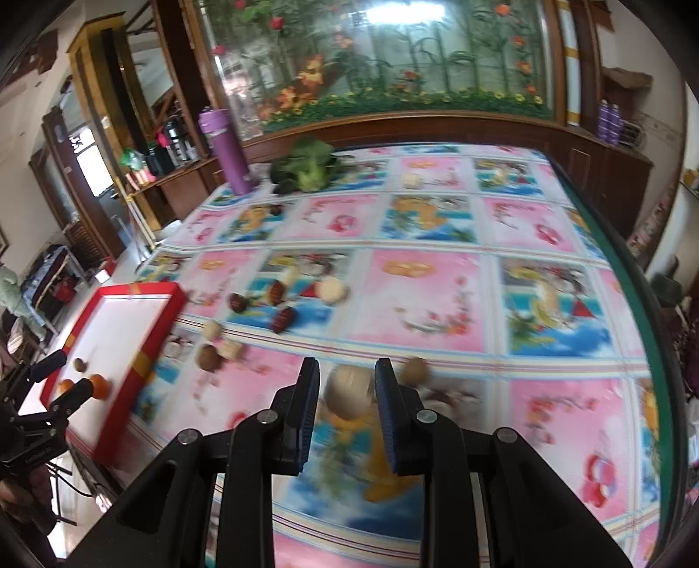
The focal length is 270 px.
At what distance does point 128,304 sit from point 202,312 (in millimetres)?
191

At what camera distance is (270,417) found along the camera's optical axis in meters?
0.08

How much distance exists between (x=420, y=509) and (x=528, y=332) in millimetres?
171

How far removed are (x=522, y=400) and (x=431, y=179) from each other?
391mm

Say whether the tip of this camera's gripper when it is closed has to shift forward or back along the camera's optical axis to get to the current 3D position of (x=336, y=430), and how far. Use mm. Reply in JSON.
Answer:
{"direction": "forward", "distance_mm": 53}

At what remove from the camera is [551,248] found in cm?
26.0

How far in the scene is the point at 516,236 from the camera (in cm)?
28.7

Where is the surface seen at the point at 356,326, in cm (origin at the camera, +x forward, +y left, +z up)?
(24.7, -0.9, -2.8)

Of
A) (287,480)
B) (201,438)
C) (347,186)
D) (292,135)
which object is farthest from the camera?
(292,135)

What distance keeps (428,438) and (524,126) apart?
55.45 inches

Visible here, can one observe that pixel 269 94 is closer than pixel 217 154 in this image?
No

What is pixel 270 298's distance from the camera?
28.5cm

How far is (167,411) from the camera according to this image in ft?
0.69

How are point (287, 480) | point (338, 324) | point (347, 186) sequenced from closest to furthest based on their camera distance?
point (287, 480) < point (338, 324) < point (347, 186)

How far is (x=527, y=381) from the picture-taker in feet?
0.56

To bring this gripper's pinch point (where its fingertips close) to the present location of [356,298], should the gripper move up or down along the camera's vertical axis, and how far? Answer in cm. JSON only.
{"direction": "up", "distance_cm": 3.3}

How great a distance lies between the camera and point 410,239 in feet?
1.04

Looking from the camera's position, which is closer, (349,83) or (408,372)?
(408,372)

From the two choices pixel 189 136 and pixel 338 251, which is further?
pixel 189 136

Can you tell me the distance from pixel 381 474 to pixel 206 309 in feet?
0.90

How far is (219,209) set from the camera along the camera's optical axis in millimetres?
541

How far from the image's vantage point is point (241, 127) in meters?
1.28

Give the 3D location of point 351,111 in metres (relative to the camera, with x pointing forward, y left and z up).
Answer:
(1.122, -0.022, 0.920)

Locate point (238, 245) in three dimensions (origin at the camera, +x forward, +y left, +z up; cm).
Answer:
(39.8, 17.1, 7.9)

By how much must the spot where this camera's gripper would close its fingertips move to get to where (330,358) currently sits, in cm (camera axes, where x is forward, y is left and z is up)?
(9.8, 1.5, -1.8)

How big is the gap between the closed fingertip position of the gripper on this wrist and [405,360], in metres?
0.10

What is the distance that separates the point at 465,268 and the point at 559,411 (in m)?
0.17
